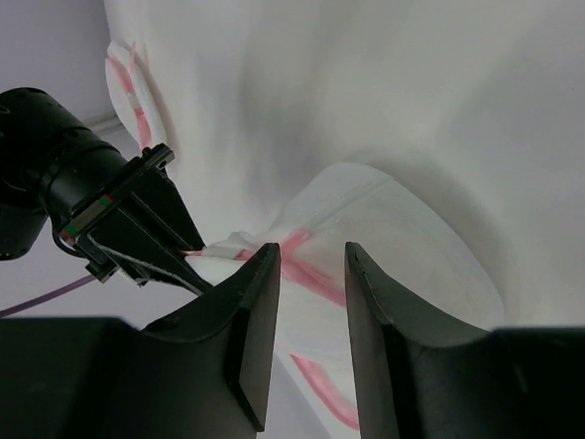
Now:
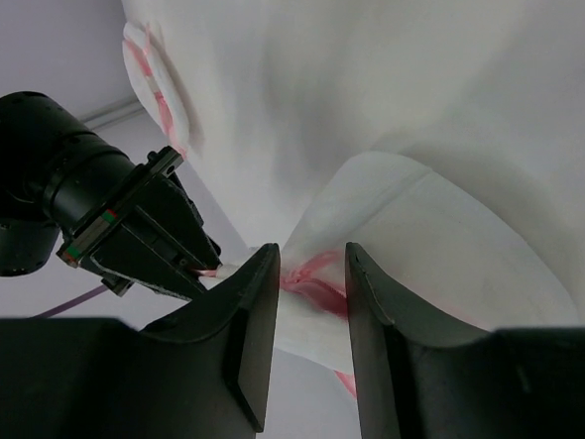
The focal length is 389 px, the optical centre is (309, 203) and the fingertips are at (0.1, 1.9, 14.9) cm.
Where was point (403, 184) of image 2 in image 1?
[366, 188]
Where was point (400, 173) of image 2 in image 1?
[365, 180]
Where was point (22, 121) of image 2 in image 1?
[24, 114]
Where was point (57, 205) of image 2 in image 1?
[52, 192]
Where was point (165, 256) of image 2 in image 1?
[155, 237]
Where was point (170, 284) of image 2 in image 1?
[158, 262]
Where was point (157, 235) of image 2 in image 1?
[148, 219]
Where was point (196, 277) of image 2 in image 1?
[183, 257]
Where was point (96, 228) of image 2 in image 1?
[94, 210]
